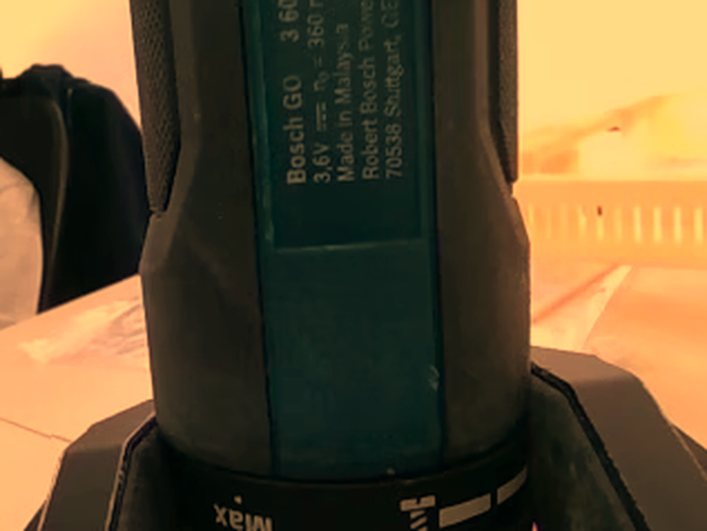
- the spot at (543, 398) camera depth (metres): 0.083
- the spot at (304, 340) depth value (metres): 0.073
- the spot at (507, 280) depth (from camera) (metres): 0.078
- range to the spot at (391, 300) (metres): 0.073
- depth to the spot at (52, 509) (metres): 0.070
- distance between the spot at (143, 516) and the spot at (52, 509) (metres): 0.008
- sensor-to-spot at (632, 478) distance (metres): 0.067
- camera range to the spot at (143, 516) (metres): 0.074
